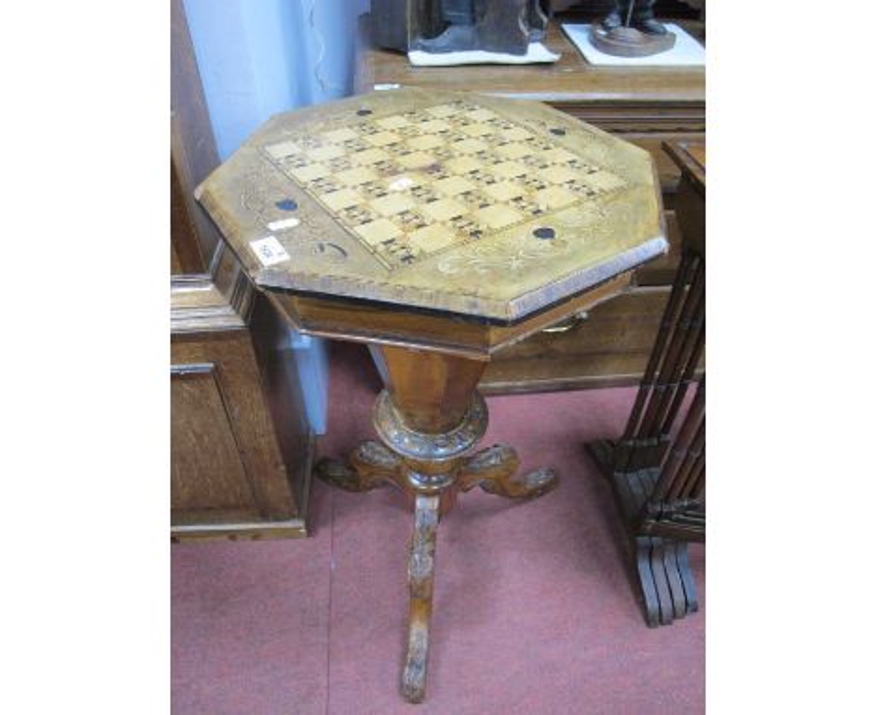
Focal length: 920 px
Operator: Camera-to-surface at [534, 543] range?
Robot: 1.75 meters.
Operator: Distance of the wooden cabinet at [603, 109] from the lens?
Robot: 1.56 meters.
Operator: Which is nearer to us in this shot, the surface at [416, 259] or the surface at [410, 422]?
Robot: The surface at [416, 259].
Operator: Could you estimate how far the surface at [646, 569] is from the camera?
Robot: 1.65 meters.
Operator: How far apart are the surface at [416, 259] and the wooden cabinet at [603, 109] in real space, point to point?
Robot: 0.63 meters.
